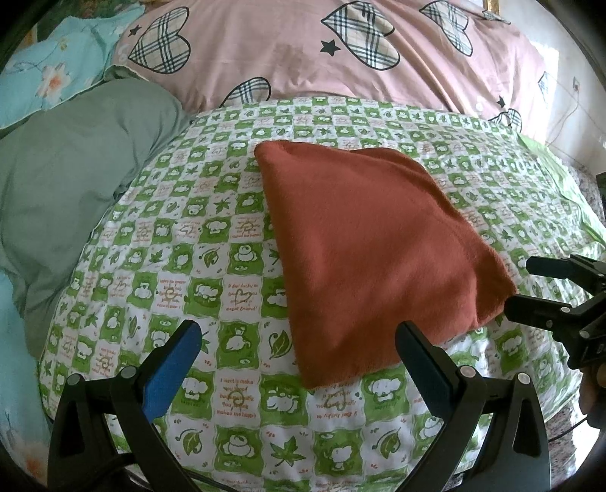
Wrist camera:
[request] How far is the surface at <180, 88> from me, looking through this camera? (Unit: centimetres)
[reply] 42
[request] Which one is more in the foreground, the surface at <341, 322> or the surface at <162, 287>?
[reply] surface at <341, 322>
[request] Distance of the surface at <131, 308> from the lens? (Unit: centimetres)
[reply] 21
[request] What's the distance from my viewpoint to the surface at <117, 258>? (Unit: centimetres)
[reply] 25
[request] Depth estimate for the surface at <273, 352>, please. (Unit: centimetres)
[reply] 18
